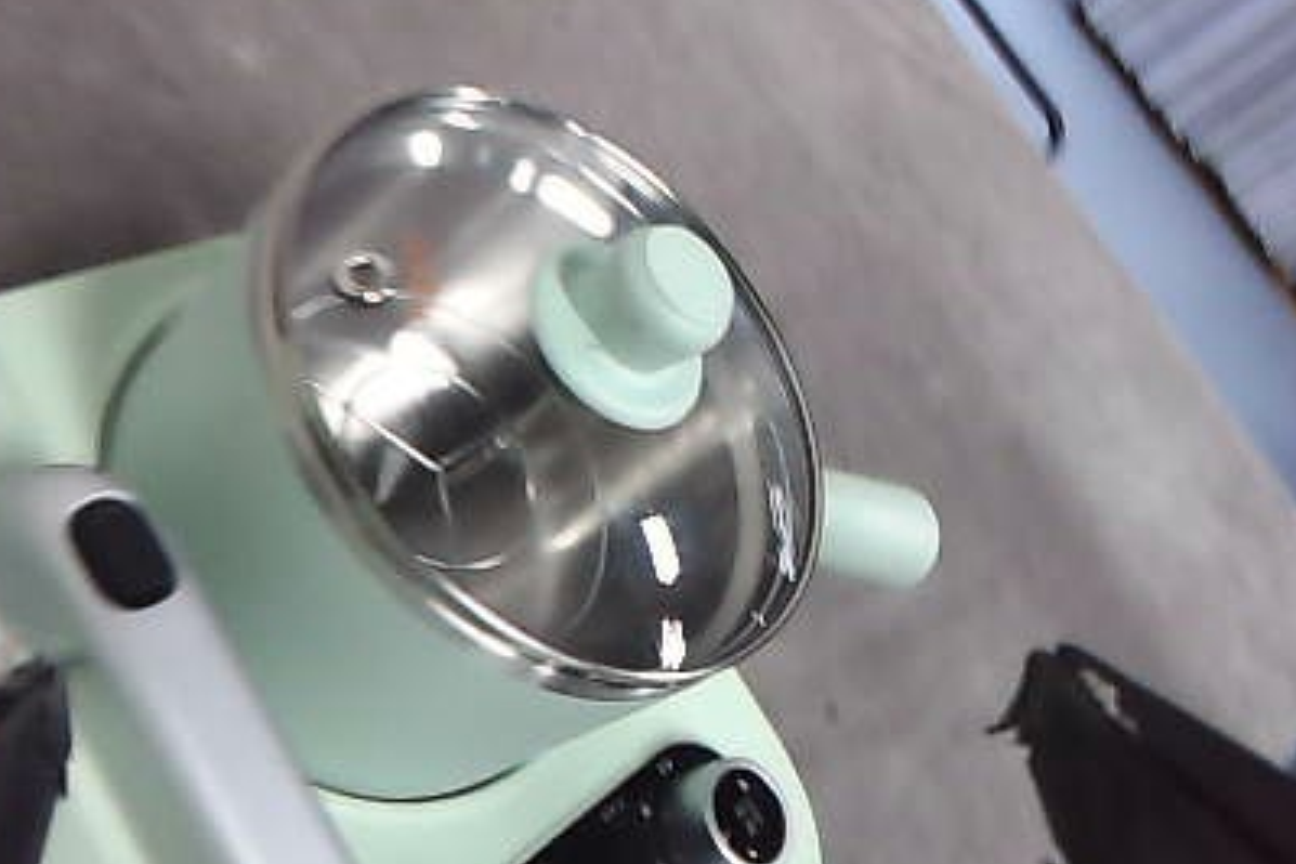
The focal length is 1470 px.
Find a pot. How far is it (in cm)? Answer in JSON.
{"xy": [414, 537], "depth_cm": 31.1}
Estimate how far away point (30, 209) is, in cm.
45.9
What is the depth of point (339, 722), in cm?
33.5
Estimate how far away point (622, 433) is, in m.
0.35
